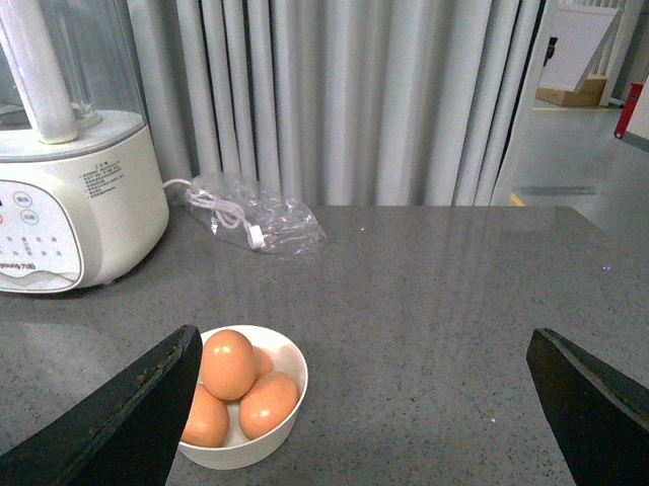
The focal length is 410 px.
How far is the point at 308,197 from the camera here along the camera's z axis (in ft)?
2.41

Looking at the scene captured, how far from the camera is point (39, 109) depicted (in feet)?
1.24

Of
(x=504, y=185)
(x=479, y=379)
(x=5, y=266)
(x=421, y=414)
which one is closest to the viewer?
(x=421, y=414)

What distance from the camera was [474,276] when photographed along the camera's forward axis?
0.52 metres

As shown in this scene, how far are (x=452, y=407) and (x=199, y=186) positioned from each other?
19.46 inches

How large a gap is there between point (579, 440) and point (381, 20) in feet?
2.12

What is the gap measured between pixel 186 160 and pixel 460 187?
0.48 metres

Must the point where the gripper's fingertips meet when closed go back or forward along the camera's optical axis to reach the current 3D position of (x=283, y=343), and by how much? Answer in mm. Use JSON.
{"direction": "forward", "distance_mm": 248}

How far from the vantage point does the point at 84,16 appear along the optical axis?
19.44 inches

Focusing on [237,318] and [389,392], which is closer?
[389,392]

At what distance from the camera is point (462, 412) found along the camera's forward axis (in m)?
0.33

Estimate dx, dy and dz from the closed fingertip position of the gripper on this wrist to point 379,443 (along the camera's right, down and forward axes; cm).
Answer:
(3.4, 12.9, 21.0)

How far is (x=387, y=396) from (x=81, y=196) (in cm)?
35.5

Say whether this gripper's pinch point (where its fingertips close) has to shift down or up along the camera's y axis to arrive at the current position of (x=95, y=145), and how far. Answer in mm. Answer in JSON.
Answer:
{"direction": "up", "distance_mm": 127}

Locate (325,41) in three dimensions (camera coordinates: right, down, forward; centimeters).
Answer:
(0.0, -31.5, 61.0)

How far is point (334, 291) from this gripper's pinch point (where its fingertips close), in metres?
0.39

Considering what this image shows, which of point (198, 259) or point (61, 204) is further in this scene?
point (198, 259)

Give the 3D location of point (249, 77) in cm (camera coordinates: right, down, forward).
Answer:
(-11.3, -25.8, 60.7)

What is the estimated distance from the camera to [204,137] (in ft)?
2.08

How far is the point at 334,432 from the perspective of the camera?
0.32 m

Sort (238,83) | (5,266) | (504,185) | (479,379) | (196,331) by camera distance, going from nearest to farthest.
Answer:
(196,331) < (479,379) < (5,266) < (238,83) < (504,185)

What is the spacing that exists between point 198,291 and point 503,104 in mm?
537

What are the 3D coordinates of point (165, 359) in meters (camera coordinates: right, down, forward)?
(-0.033, 0.023, 0.084)

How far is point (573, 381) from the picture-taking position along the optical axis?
0.08 meters

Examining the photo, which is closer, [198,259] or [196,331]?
[196,331]

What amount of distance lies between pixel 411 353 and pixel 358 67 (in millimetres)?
445

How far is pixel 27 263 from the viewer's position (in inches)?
16.50
